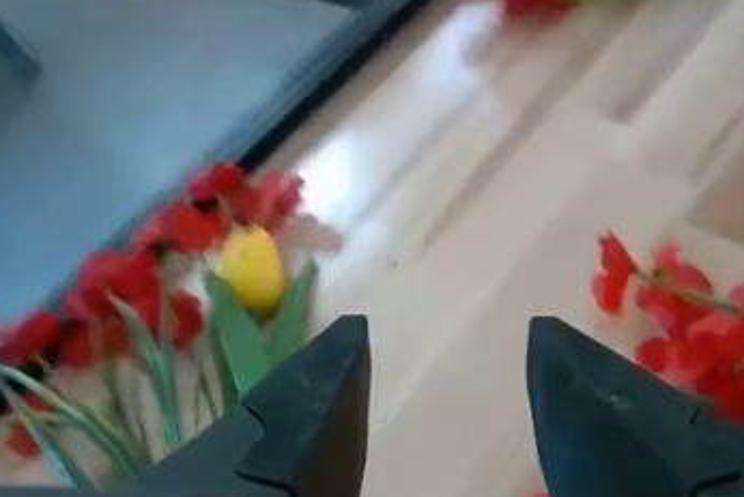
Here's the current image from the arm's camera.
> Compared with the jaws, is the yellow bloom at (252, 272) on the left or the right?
Left
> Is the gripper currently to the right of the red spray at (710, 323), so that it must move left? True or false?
False
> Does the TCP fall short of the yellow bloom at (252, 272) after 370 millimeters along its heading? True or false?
False
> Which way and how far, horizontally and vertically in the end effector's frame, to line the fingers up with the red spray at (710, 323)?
10 centimeters right, 6 centimeters down
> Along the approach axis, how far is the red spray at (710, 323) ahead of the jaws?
12 centimeters
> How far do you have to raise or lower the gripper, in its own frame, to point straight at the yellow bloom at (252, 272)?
8 centimeters down
